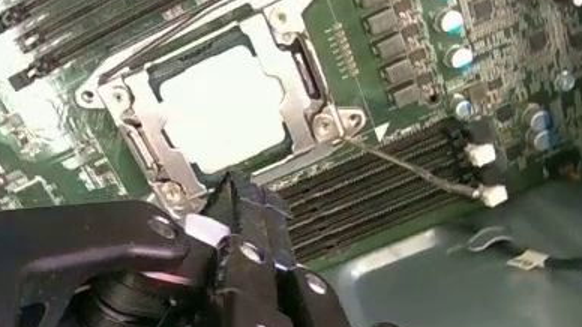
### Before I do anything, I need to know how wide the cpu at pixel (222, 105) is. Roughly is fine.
5 centimeters

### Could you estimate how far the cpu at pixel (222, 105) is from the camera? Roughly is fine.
24 centimeters

